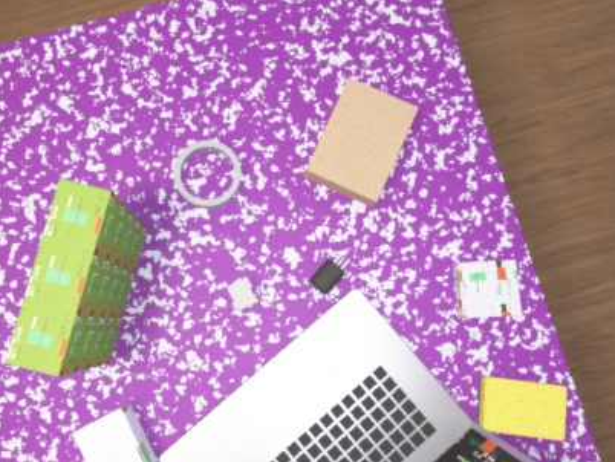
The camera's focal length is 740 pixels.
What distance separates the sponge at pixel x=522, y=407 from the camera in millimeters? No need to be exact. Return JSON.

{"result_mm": 1015}

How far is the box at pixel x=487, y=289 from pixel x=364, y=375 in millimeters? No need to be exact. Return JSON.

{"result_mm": 201}

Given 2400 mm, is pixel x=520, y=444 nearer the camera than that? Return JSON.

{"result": true}

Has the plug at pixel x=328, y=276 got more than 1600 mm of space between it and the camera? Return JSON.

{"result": false}

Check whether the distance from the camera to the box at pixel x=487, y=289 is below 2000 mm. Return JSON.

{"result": true}

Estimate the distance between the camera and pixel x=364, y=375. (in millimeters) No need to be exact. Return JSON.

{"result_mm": 1020}

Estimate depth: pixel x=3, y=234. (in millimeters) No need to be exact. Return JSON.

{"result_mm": 1015}

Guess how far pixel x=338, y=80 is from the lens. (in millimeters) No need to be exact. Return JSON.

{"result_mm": 1082}

